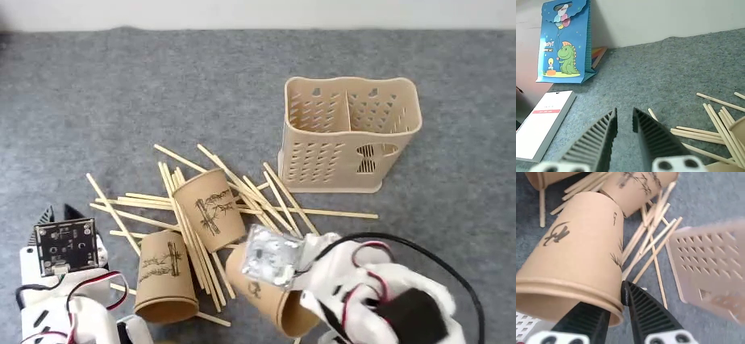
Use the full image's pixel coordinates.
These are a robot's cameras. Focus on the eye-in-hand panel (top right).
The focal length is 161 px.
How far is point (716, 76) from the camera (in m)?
0.342
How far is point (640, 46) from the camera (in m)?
0.532
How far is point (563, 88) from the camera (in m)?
0.508
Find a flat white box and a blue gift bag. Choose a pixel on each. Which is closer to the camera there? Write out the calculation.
Flat white box: pixel (541, 125), depth: about 38.5 cm
Blue gift bag: pixel (564, 41), depth: about 48.6 cm
Depths: 38.5 < 48.6
Closer: flat white box
